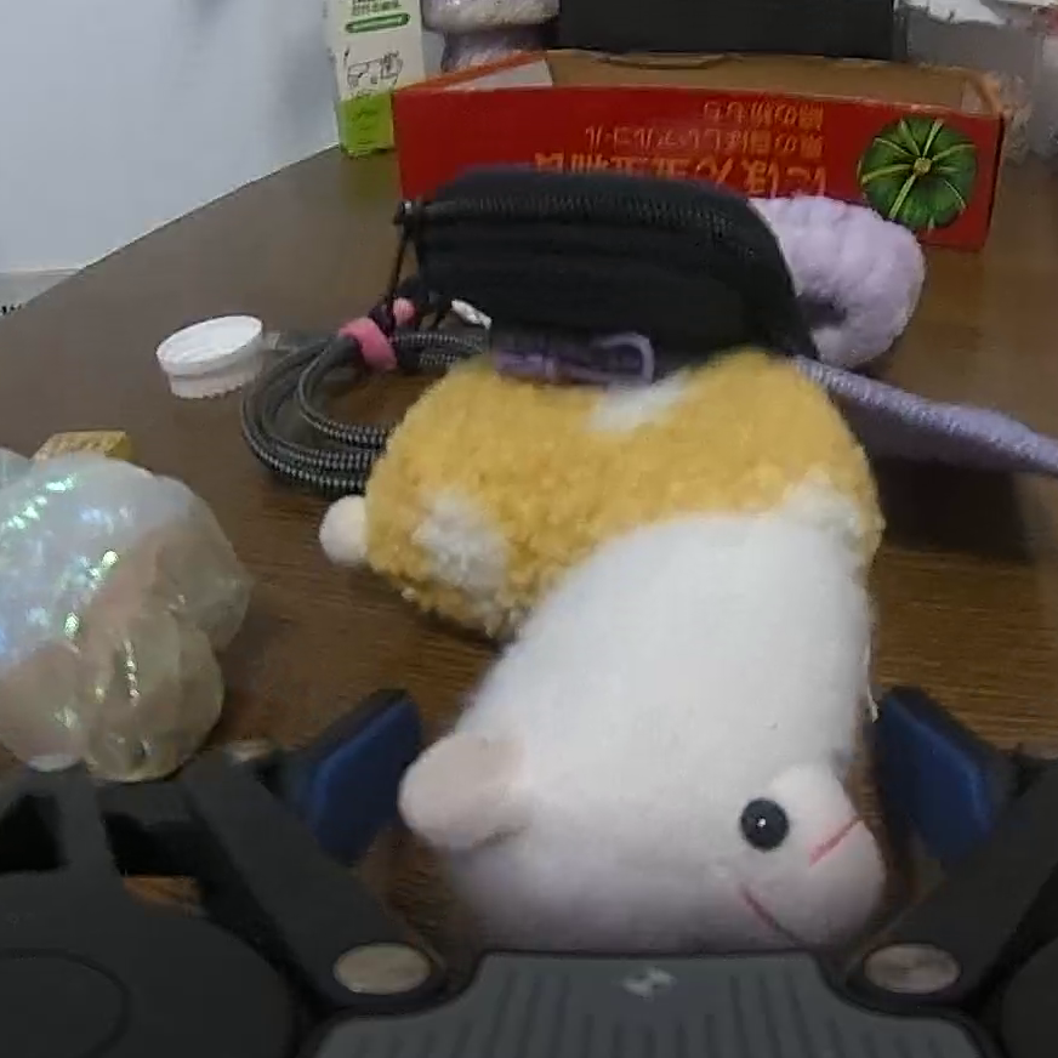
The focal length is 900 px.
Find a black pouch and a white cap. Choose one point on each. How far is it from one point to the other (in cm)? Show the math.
Black pouch: pixel (680, 265), depth ≈ 15.1 cm
White cap: pixel (208, 358), depth ≈ 28.2 cm
Gap across the image ≈ 15.8 cm
Depth gap = 28.2 - 15.1 = 13.1 cm
Distance = √(gap across the image² + depth gap²) = √(15.8² + 13.1²) = 20.5 cm
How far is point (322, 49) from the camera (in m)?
0.779
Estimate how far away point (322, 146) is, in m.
0.835
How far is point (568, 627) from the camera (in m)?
0.126
